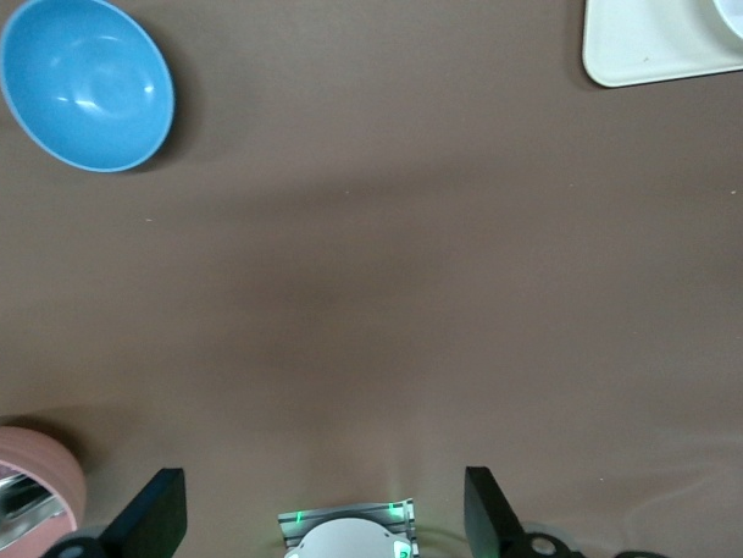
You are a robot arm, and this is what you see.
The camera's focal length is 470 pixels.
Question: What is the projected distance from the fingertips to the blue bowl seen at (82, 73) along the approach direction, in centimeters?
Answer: Estimated 26.7 centimeters.

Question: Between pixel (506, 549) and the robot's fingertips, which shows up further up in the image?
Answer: The robot's fingertips are further up in the image.

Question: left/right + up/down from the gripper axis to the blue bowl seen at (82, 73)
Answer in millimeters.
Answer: Move 230 millimeters left and 236 millimeters up.

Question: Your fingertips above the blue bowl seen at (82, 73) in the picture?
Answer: No.

